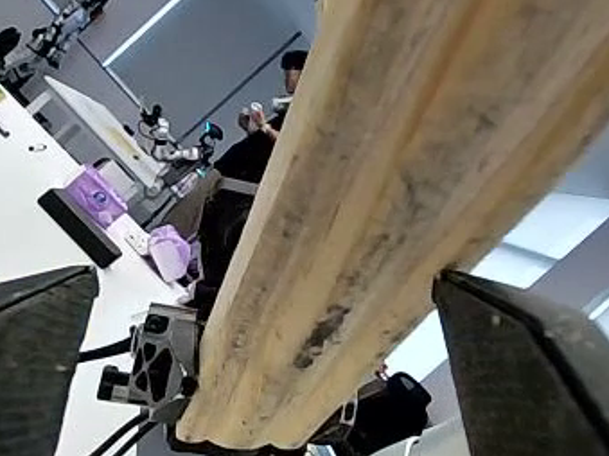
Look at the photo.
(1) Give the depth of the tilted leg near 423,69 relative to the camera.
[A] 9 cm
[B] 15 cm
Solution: A
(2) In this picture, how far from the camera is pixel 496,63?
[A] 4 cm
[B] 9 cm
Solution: B
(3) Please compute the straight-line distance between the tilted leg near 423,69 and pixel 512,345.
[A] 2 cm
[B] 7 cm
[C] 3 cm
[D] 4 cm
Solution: D
